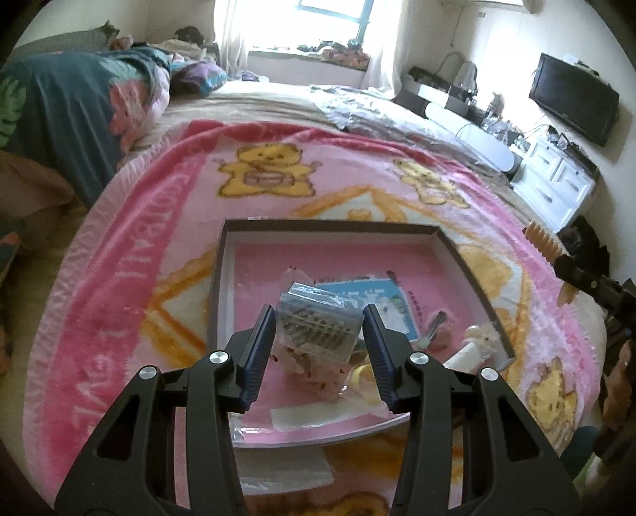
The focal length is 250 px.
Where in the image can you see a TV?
(572, 95)

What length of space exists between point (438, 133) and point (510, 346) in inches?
46.37

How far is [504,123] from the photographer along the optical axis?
139.4cm

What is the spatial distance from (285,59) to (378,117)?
1902 millimetres

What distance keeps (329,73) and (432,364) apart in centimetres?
290.4

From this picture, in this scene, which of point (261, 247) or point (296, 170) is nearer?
point (261, 247)

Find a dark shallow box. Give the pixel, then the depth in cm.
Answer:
(465, 272), 28.9 cm

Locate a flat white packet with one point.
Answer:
(278,464)

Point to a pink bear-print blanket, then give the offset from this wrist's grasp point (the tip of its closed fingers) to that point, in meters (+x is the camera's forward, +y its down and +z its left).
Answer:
(278, 175), offset (0.293, -0.175, 0.070)

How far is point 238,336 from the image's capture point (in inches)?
3.60

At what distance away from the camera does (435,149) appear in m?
0.76

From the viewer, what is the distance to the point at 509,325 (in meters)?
0.27

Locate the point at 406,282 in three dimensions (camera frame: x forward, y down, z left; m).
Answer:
(0.293, 0.037, -0.112)

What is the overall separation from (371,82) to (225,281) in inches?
113.51

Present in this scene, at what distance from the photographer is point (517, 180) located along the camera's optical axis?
123.2 cm

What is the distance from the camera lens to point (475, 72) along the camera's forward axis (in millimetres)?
1589

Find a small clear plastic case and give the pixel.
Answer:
(318, 328)

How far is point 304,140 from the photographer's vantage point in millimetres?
546

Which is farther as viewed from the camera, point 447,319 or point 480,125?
point 480,125

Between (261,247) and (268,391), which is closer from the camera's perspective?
(268,391)

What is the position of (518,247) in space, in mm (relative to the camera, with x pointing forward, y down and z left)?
(427, -12, -466)

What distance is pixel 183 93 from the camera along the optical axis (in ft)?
2.62
